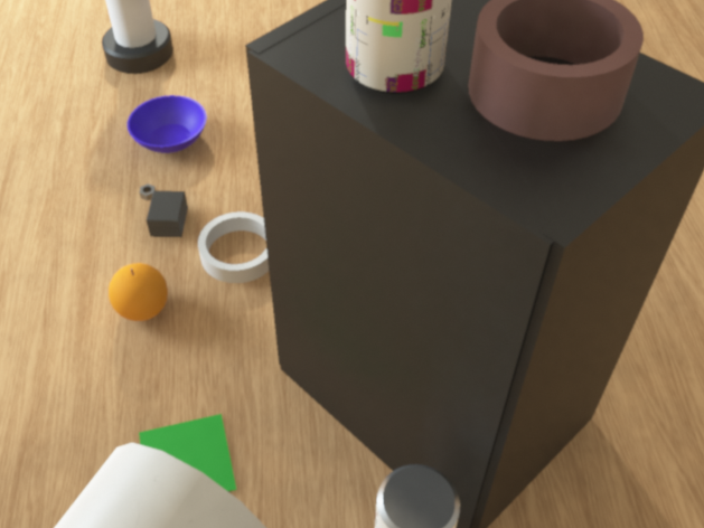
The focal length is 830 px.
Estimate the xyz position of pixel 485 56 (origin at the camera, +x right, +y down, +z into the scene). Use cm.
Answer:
(8.1, -12.6, 51.1)

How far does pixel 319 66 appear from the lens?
57.2 cm

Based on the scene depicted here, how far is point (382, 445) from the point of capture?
0.804 metres

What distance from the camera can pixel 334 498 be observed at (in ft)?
2.626

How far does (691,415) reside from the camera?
86.6 cm

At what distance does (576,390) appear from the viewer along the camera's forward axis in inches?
28.40

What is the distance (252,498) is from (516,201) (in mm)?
450

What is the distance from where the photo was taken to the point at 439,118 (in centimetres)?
53.7

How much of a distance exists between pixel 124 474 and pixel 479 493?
0.380m

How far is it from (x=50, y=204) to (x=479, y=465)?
66.5 cm

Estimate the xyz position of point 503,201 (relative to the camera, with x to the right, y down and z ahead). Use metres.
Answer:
(0.087, -0.036, 0.488)

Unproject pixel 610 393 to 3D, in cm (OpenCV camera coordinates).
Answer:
(26.7, 13.4, 88.2)

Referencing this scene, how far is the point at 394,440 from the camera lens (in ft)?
2.541

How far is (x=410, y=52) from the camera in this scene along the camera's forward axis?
524mm

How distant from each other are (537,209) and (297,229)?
9.79 inches

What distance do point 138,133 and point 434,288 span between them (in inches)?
26.52

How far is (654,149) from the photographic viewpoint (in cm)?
51.7
